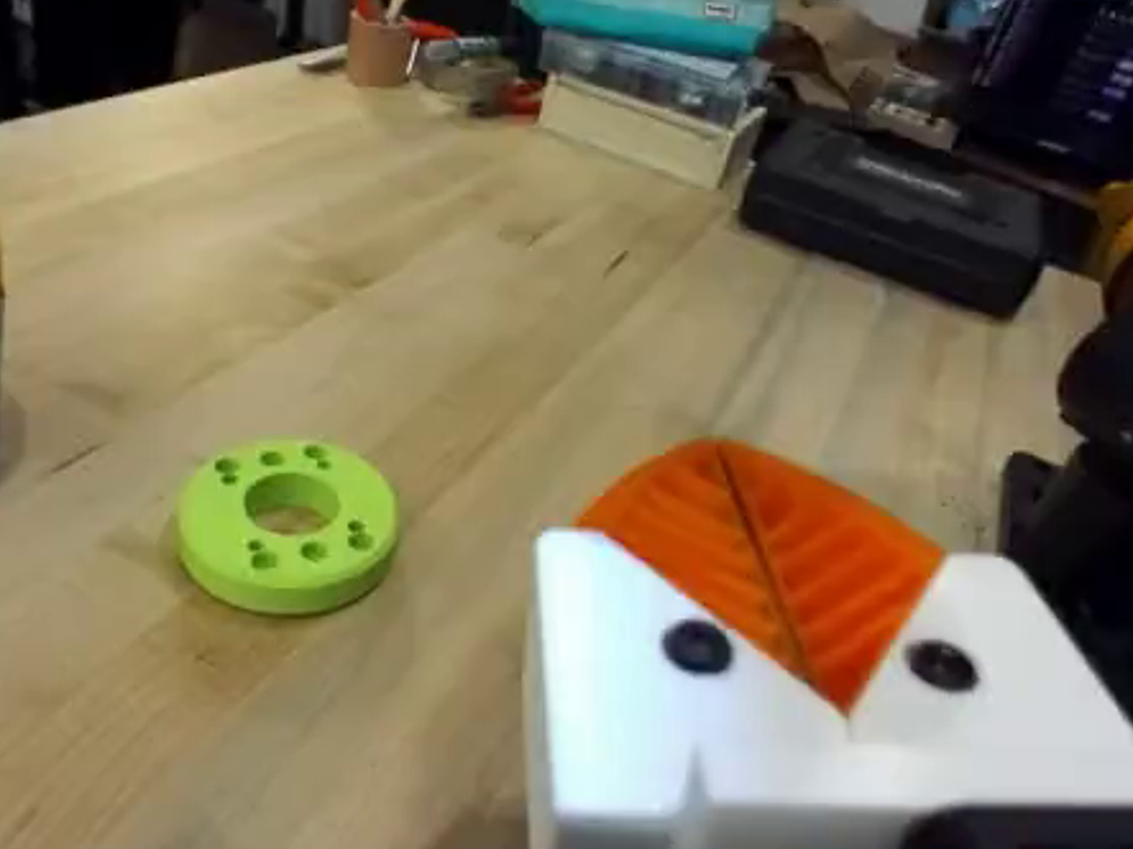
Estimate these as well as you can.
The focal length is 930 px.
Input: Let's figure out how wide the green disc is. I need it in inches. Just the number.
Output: 3.1
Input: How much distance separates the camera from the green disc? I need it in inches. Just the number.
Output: 14.9
